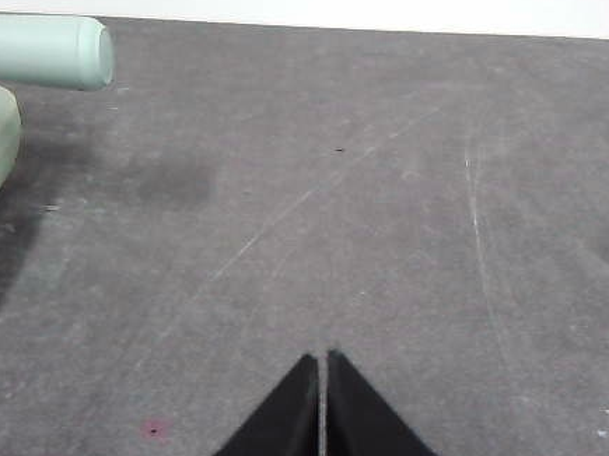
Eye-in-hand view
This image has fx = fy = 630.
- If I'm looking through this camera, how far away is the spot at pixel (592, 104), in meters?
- Roughly 0.557 meters.
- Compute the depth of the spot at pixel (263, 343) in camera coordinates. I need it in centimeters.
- The camera is 29.2 centimeters from the spot at pixel (263, 343).
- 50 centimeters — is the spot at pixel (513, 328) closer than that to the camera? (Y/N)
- Y
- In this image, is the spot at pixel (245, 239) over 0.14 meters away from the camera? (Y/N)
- Y
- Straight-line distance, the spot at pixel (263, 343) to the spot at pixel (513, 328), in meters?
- Straight line: 0.123 meters.
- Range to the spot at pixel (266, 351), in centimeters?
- Somewhere near 28.7 centimeters.
